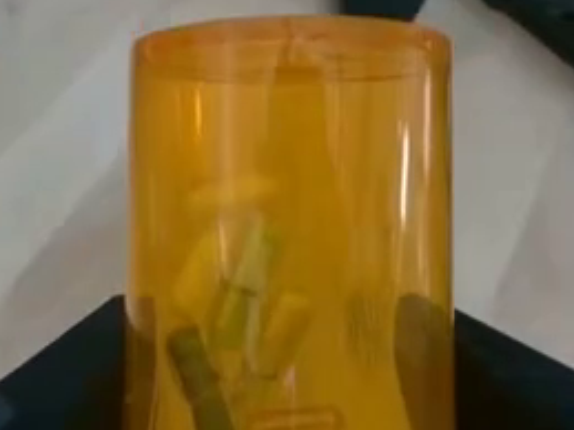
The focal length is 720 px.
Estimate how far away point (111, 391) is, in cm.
8.1
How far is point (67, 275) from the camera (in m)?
0.358
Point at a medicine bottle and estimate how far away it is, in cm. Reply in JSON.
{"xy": [289, 300], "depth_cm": 7.7}
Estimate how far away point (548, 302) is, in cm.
45.8
